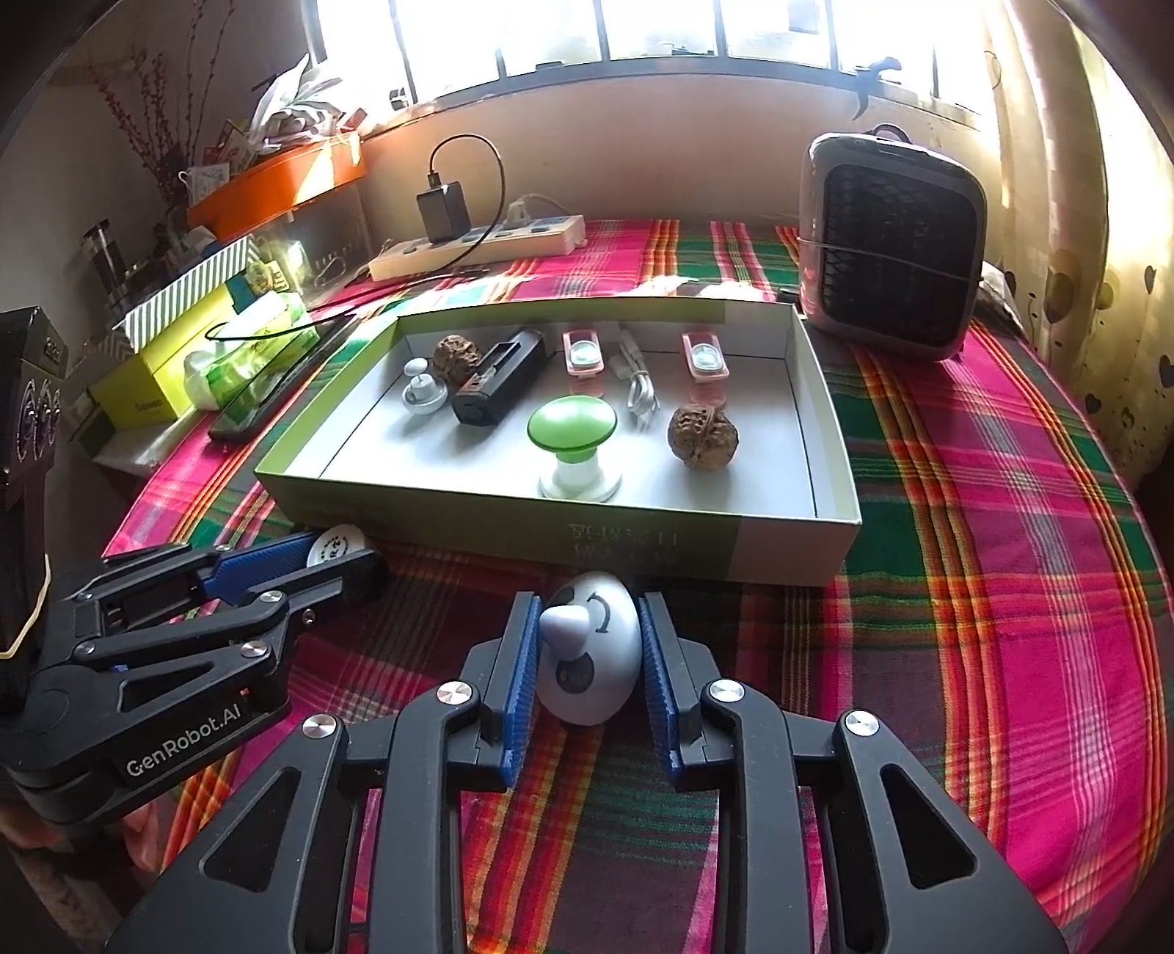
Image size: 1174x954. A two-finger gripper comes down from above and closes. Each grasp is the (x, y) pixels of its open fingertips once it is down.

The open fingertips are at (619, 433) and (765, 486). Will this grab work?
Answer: No

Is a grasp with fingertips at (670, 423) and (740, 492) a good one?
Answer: Yes

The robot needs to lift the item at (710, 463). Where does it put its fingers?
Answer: [[666, 422], [743, 494]]

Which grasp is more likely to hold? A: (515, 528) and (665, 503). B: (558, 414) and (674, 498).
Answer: B

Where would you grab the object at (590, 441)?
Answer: [[513, 482], [648, 456]]

